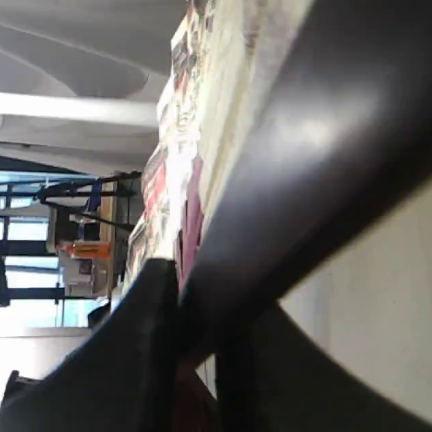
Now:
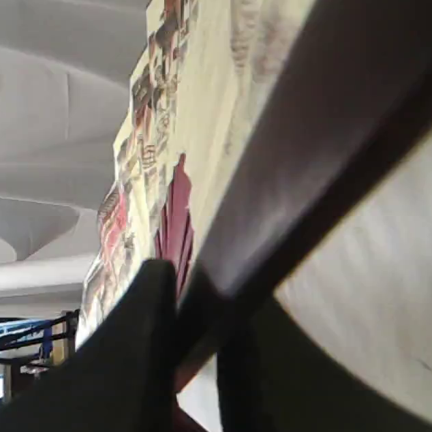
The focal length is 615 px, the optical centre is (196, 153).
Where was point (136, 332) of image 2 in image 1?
on the gripper
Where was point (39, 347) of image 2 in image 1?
[86, 200]
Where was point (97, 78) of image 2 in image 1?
out of view
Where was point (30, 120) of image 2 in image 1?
out of view
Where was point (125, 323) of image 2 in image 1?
on the gripper
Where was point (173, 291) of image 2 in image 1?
on the gripper
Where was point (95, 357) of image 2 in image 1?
on the gripper
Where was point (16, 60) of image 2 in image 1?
out of view
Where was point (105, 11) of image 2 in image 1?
out of view
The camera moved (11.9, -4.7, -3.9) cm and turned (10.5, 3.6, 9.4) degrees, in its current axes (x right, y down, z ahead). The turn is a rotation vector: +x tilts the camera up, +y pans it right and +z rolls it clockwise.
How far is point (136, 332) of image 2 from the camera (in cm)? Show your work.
Same point in image 1: it moves with the camera, so can't triangulate
Estimated depth: about 8.5 cm
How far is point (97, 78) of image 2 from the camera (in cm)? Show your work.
Same point in image 1: out of view, so can't triangulate
Estimated depth: about 165.8 cm
